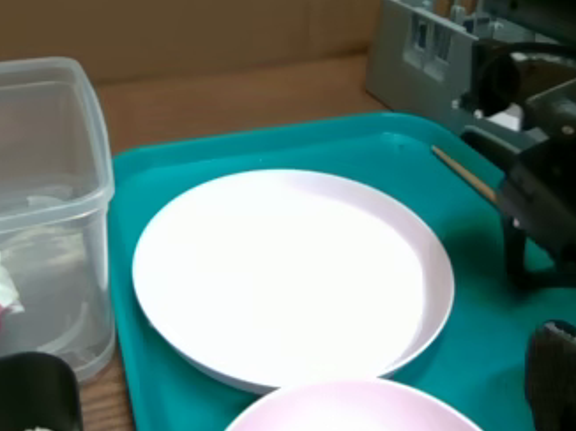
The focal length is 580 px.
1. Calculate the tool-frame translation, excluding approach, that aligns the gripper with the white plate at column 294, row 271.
1.0in to the right; 6.2in down
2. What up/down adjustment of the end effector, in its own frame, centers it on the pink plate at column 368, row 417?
5.2in down
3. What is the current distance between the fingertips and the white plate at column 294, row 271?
10.5in
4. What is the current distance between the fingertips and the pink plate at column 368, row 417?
6.6in
